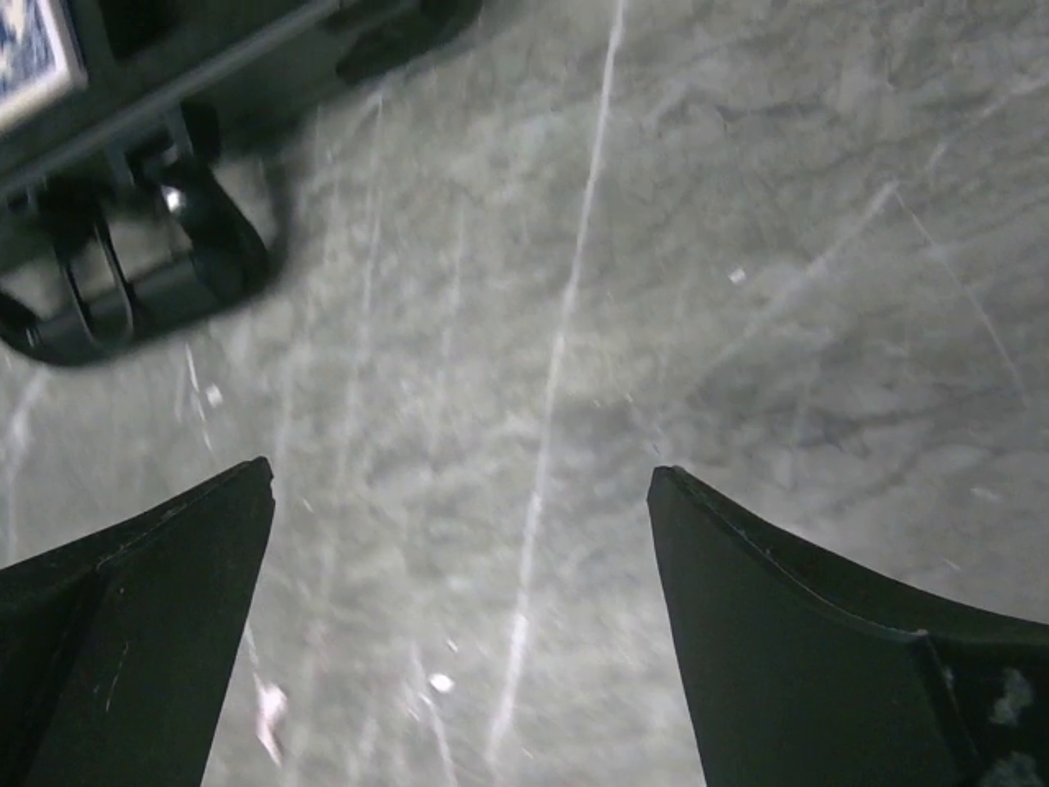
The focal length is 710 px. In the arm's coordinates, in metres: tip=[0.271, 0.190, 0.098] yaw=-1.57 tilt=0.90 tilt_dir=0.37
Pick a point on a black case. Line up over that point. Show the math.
Black case: pixel (208, 69)
Where the gripper would land: (582, 434)
Offset right in the image ≈ -0.098 m
Offset up in the image ≈ 0.112 m
Image right, in the arm's axes = (cos(yaw), sin(yaw)) = (cos(-1.57), sin(-1.57)) = (0.001, -1.000)
Image up, in the arm's axes = (-sin(yaw), cos(yaw)) = (1.000, 0.001)
Move = offset right × image right + offset up × image up = -0.098 × (0.001, -1.000) + 0.112 × (1.000, 0.001) = (0.112, 0.098) m
Target = tip + move = (0.271, 0.190) + (0.112, 0.098) = (0.383, 0.288) m
Distance to move = √(0.112² + 0.098²) = 0.149 m
Lined up before moving (within 0.02 m)? 0.149 ≥ 0.02, so no
